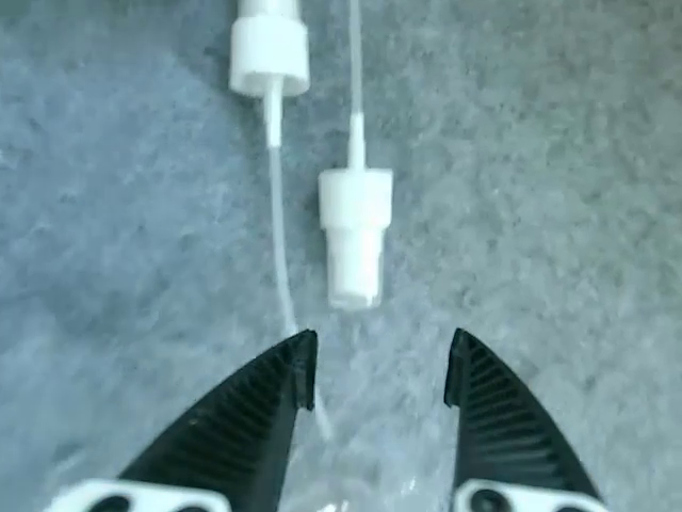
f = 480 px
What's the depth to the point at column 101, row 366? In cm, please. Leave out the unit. 15
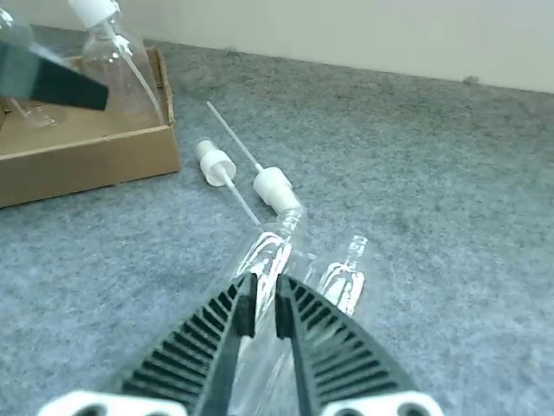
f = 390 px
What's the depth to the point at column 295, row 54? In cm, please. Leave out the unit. 44
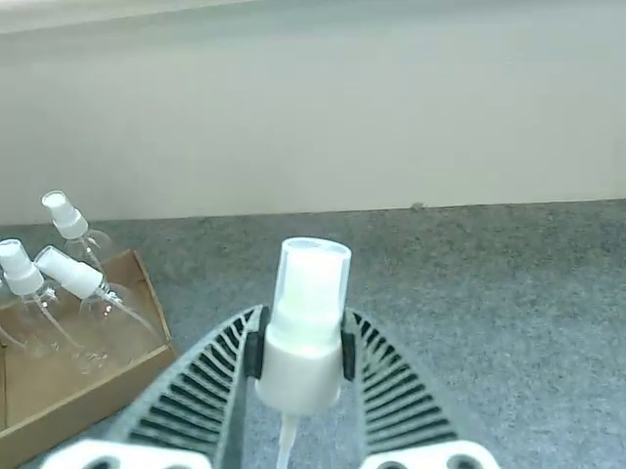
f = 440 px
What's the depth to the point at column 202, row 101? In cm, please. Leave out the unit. 45
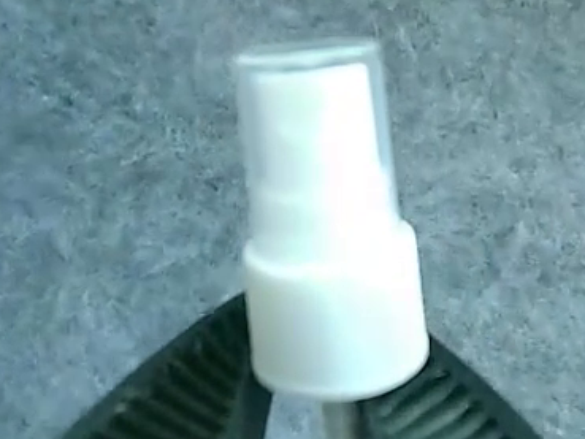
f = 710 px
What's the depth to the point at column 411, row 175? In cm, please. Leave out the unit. 21
